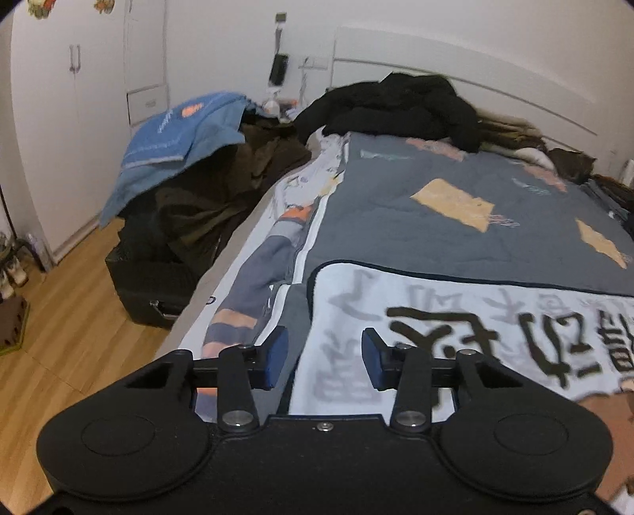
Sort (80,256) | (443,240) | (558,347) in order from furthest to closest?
(80,256), (443,240), (558,347)

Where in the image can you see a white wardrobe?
(79,119)

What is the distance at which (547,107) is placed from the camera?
1150mm

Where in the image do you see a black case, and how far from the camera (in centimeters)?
[151, 289], 71.7 centimeters

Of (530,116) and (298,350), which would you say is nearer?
(298,350)

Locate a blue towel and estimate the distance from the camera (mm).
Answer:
(178, 139), 561 mm

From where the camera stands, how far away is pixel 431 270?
0.424 metres

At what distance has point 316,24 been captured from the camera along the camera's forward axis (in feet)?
4.020

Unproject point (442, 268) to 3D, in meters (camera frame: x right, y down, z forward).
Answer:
(0.179, 0.013, 0.428)

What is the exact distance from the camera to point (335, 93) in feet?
3.932

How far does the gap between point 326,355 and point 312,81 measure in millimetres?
1582

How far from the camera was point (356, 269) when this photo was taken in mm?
388

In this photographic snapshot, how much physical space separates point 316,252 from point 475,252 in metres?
0.281

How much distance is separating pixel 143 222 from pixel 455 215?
2.356 ft

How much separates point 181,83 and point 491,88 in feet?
6.090

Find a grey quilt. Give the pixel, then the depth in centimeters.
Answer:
[456, 238], 50.7 centimeters

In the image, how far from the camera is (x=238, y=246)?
18.92 inches

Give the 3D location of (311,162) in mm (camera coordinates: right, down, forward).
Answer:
(-40, -285, 833)

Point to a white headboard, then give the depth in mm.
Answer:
(456, 56), 1145 mm

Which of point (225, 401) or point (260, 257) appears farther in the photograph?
point (260, 257)

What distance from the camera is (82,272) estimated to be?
99.1 cm

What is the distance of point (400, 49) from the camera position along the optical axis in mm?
1195
